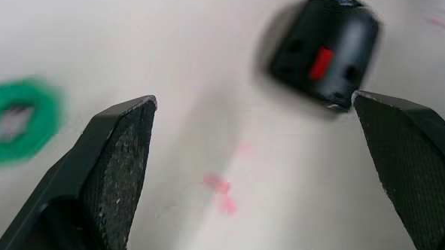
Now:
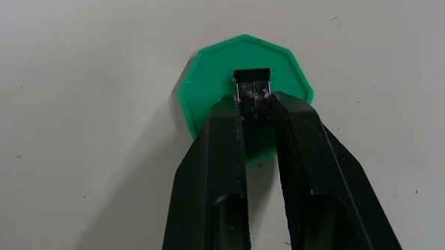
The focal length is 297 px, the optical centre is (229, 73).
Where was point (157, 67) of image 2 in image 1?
out of view
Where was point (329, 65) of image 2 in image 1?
[84, 106]
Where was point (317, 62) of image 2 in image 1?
[76, 104]
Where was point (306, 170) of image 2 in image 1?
on the gripper
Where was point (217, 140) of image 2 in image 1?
on the gripper
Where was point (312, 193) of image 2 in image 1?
on the gripper
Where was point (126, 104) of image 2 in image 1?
out of view
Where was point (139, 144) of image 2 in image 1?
out of view
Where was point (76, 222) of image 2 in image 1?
out of view
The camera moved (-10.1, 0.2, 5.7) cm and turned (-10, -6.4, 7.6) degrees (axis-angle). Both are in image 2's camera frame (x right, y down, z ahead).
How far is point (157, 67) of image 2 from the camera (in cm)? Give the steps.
Same point in image 1: out of view, so can't triangulate
Depth: about 12.0 cm
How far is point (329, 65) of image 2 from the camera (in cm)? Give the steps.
Same point in image 1: (84, 106)
Lens distortion: small
Without the rotation = (84, 106) rotated by (10, 6.4, -7.6) degrees = (126, 70)
Parallax in x = 126 - 329 = -203 px
Pixels from centre = 126 - 229 = -103 px
Depth = (focal length * move right - pixels from centre * move ahead) / parallax = (297 * (-10.1) - (-103) * 5.7) / (-203) = (-2999.7 - (-587.1)) / (-203) = -2412.6 / (-203) = 11.9 cm
